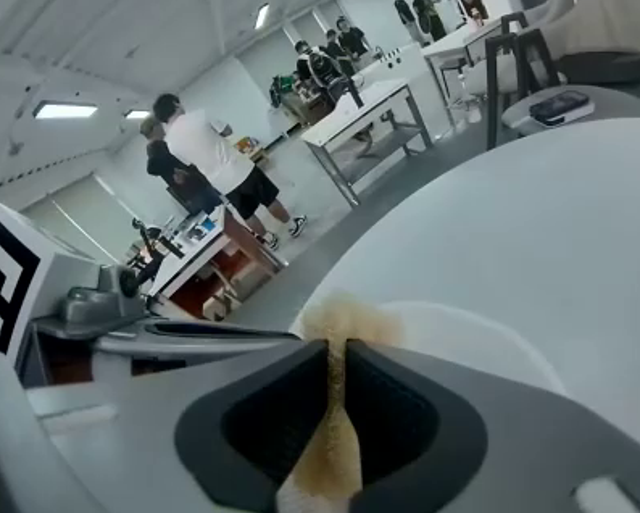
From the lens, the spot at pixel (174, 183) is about 206.0 centimetres away.
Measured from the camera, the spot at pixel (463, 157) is 118.6 centimetres away.
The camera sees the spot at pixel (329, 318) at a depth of 11.2 centimetres.
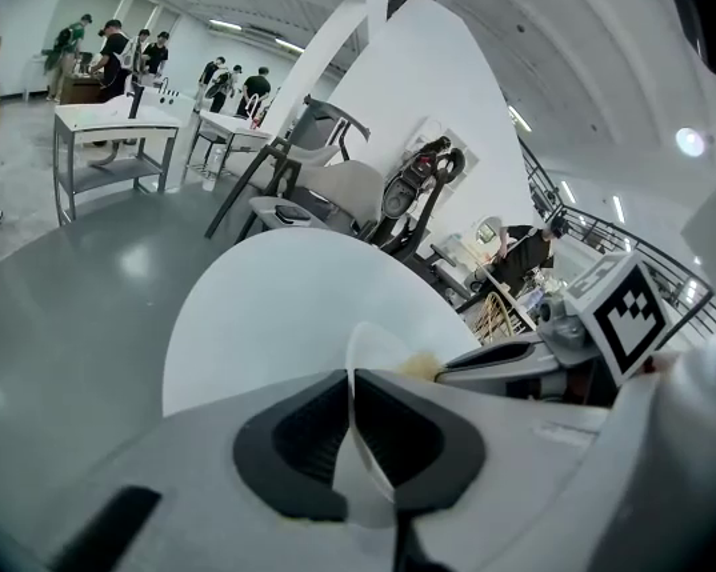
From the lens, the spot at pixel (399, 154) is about 263.8 centimetres away.
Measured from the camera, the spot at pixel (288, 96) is 160.1 centimetres away.
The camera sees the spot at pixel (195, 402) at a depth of 9.1 centimetres.
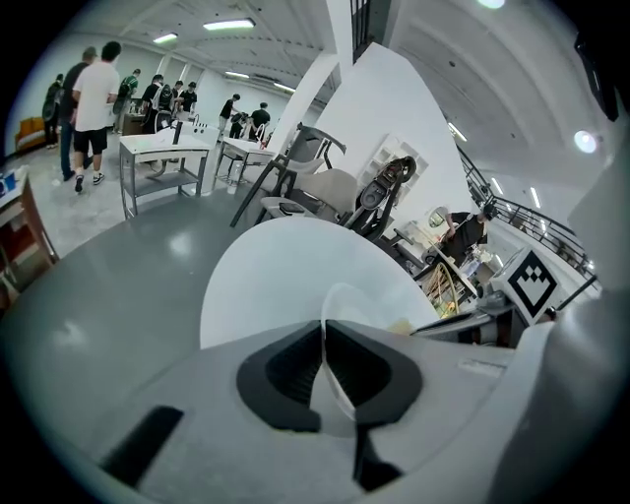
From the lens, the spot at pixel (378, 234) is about 101.8 centimetres away.
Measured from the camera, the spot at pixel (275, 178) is 110.4 centimetres away.
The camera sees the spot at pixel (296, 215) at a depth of 81.4 centimetres.
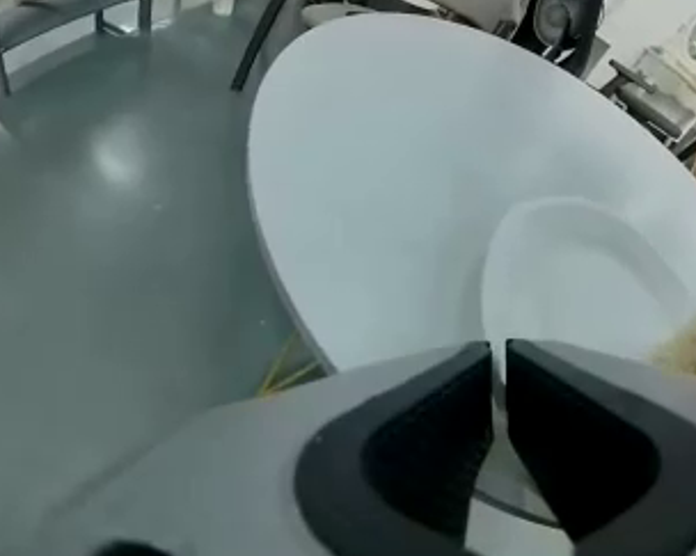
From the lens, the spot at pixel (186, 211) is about 91.0 centimetres away.
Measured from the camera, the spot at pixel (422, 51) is 26.9 centimetres away.
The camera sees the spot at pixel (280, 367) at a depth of 75.2 centimetres.
